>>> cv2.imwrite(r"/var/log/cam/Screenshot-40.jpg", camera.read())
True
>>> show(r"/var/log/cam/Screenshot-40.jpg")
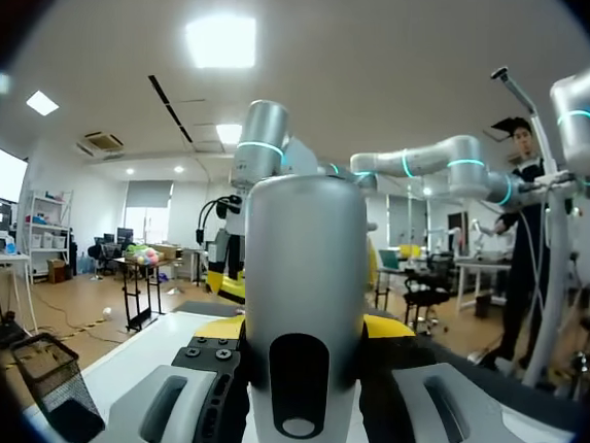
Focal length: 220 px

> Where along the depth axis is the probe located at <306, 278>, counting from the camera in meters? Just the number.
0.07
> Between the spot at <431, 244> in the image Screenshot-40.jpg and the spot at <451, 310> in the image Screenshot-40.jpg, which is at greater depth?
spot at <431, 244> in the image Screenshot-40.jpg
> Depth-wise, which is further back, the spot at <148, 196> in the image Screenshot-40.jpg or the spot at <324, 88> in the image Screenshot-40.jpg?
spot at <148, 196> in the image Screenshot-40.jpg
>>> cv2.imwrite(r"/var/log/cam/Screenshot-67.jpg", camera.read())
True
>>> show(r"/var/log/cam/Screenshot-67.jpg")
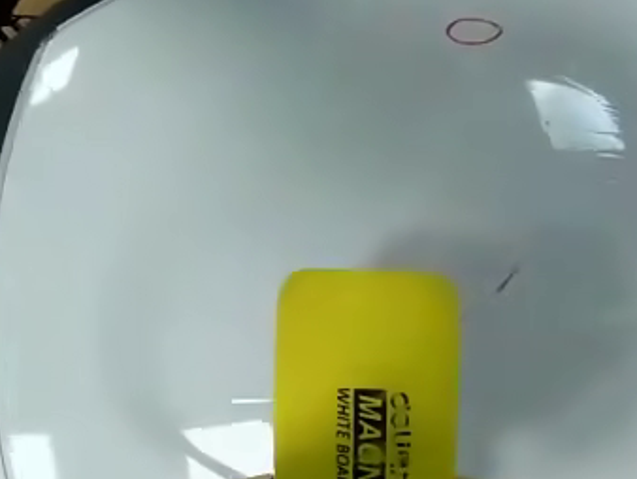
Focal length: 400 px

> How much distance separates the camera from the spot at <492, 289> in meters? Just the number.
0.16
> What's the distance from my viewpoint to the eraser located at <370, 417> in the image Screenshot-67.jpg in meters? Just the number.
0.09
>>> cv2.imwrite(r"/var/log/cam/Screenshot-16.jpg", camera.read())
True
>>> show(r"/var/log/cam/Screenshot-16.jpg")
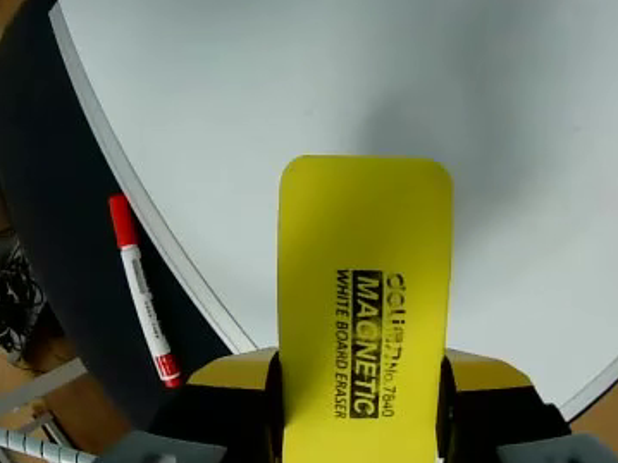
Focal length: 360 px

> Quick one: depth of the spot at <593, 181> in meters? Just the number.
0.17
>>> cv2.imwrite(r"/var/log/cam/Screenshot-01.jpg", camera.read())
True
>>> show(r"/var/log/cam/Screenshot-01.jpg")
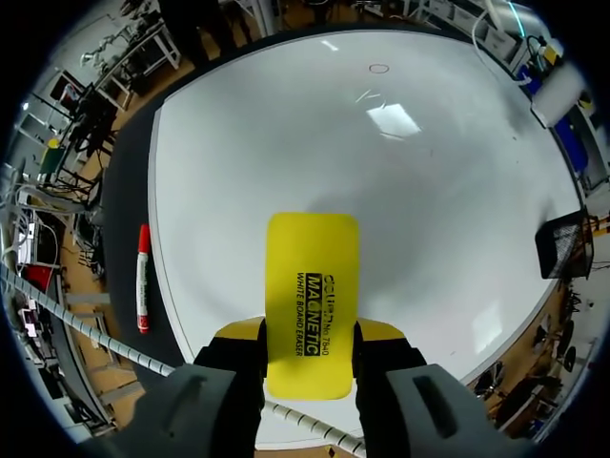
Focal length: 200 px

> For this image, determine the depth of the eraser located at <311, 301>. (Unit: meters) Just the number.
0.09
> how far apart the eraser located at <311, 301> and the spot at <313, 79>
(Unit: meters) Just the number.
0.27
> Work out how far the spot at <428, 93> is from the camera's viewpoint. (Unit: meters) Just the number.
0.19
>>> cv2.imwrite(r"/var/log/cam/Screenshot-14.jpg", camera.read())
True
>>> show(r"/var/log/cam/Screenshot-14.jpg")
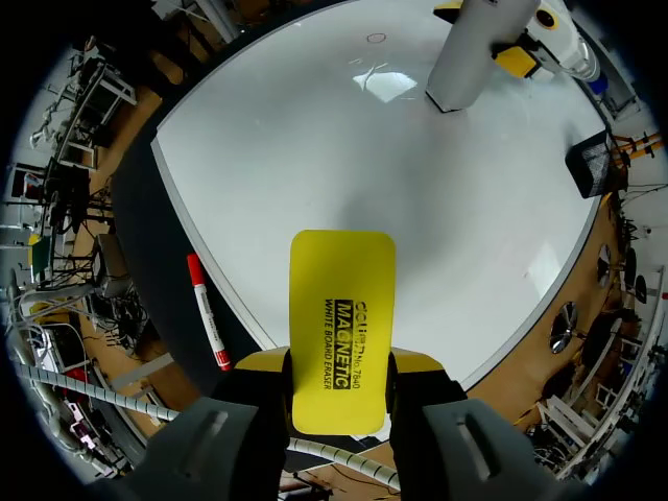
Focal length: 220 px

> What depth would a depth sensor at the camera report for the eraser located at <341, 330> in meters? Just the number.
0.09
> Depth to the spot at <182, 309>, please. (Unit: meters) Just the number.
0.23
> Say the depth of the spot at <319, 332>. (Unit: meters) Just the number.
0.09
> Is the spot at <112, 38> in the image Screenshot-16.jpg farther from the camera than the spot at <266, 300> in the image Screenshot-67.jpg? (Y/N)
Y.
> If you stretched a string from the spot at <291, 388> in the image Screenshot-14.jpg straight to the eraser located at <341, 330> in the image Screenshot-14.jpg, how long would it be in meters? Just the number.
0.04
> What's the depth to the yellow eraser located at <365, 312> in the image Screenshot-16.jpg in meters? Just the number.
0.09
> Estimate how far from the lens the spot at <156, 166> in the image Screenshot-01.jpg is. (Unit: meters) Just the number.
0.22
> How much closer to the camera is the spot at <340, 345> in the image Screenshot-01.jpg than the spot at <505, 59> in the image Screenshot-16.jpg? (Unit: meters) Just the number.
0.08
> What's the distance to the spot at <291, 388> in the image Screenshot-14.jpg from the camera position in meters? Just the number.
0.08
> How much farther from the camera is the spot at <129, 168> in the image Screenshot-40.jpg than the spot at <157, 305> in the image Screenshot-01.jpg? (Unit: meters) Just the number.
3.62
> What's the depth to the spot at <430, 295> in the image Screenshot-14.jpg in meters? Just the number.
0.20
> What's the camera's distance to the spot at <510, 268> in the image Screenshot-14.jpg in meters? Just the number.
0.19
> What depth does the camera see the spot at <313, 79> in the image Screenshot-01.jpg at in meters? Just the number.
0.21
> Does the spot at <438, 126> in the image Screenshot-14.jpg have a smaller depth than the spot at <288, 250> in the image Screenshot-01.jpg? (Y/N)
N.
